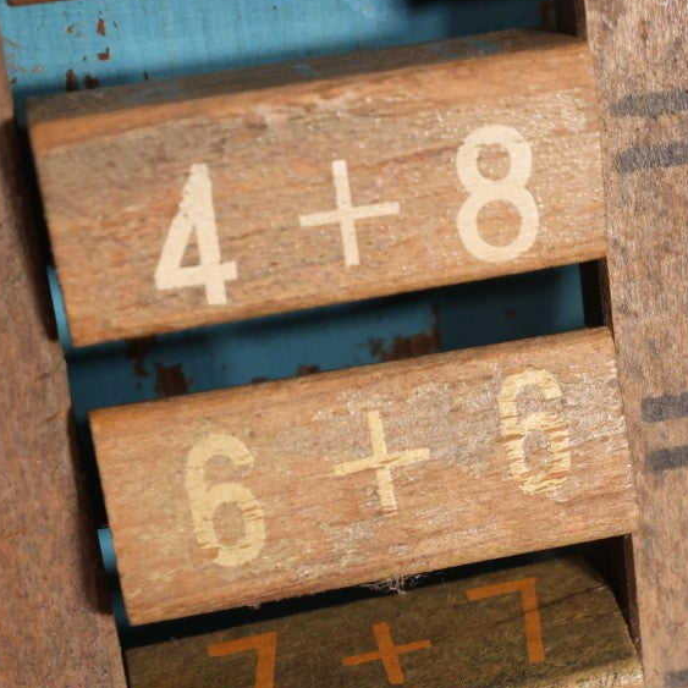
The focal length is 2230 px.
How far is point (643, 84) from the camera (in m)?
0.40
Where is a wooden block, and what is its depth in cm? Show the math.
Location: (317, 182)
Edges: (51, 221), (594, 143)
Size in the image = sqrt((594 - 51)^2 + (221 - 143)^2) = 549 px
Physical size: about 9.5 cm
Distance = focal length * physical size / size in the image = 2230 * 9.5 / 549 = 38.6 cm
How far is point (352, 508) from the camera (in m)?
0.40
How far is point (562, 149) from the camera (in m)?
0.39
